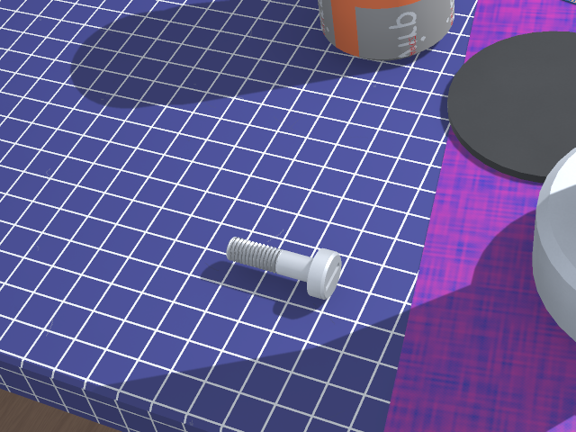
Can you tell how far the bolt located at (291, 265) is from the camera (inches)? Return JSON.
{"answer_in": 15.9}
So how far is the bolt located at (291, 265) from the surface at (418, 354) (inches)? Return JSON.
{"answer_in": 2.3}
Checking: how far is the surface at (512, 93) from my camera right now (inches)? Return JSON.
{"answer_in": 18.3}
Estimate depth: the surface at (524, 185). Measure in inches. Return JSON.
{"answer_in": 17.0}
